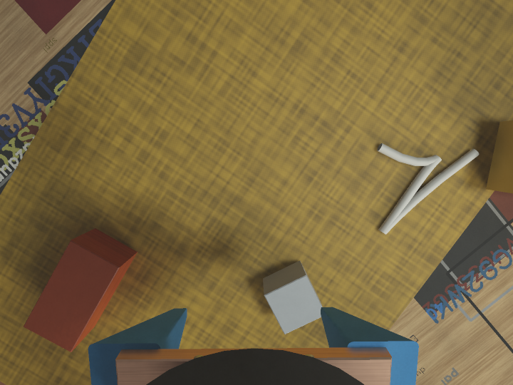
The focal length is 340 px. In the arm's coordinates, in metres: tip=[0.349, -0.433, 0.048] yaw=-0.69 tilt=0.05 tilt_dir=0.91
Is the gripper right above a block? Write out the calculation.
Block: pixel (292, 297)
Spot straight below the gripper: (253, 247)
Gap right in the picture ≈ 0.026 m
Gap up in the picture ≈ -0.027 m
Picture right, in the arm's axes = (cos(yaw), sin(yaw)) = (cos(-0.69), sin(-0.69)) = (0.771, -0.637)
Picture up, in the arm's axes = (-sin(yaw), cos(yaw)) = (0.637, 0.771)
Move = gap right × picture right + gap up × picture up = 0.026 × (0.771, -0.637) + (-0.027) × (0.637, 0.771) = (0.003, -0.037) m
New position = tip + move = (0.349, -0.433) + (0.003, -0.037) = (0.352, -0.470) m
Length of the move = √(0.003² + (-0.037)²) = 0.037 m
Lined up (within 0.02 m)? 0.037 ≥ 0.02, so no
